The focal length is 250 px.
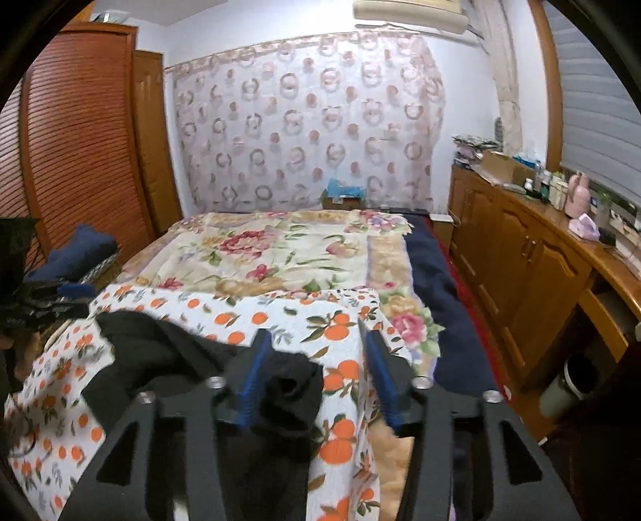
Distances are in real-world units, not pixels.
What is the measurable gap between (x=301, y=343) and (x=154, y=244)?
115.8cm

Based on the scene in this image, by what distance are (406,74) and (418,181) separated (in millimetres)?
825

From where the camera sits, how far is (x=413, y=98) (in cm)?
134.5

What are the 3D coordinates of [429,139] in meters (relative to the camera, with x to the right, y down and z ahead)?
(0.778, -0.949, 1.483)

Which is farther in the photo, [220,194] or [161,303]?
[220,194]

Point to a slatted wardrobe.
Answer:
[80, 152]

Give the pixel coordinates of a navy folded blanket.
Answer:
(76,249)

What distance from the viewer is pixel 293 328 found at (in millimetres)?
309

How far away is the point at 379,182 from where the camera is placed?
174.9 centimetres

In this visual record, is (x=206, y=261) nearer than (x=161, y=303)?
No

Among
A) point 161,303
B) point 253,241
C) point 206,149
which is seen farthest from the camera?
point 206,149

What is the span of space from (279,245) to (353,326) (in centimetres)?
79.4

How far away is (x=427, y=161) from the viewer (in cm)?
157.8

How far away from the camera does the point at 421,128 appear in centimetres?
145.1

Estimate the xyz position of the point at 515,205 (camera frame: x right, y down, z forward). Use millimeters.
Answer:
(908, -314, 872)

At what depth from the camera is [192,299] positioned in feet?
1.197

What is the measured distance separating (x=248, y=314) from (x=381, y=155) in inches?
66.02

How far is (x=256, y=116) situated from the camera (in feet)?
5.171

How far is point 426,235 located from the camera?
1.076 metres
